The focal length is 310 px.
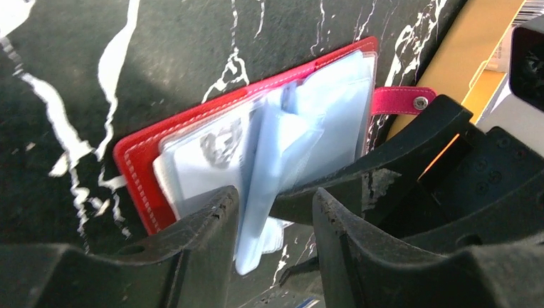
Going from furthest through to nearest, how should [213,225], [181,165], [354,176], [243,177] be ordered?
[354,176]
[243,177]
[181,165]
[213,225]

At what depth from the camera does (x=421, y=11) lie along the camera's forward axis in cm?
21.5

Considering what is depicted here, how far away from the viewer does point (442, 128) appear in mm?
162

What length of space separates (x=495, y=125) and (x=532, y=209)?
0.063m

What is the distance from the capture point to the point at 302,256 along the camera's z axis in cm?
26.4

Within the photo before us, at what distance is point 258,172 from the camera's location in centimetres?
15.3

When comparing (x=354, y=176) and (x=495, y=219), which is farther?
(x=354, y=176)

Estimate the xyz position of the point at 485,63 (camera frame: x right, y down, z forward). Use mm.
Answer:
(165, -70, 230)

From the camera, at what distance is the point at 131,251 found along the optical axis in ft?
0.220

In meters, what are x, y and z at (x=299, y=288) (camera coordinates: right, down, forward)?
(0.012, 0.061, 0.139)

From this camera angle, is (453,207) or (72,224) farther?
(453,207)

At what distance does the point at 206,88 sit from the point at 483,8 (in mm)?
250

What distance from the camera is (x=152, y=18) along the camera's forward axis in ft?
0.311

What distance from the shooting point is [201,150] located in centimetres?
12.5

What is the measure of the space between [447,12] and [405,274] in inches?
10.71

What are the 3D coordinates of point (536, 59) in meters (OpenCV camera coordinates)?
(0.124, -0.044, 0.139)

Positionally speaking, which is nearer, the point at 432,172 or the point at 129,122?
the point at 129,122

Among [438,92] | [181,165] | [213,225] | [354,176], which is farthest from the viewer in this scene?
[438,92]

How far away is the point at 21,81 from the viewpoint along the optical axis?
8.0 centimetres

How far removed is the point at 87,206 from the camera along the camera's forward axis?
109 mm

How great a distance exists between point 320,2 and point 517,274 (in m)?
0.138

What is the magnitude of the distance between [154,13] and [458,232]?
14.1 centimetres

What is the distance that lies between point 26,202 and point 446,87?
26.7 cm
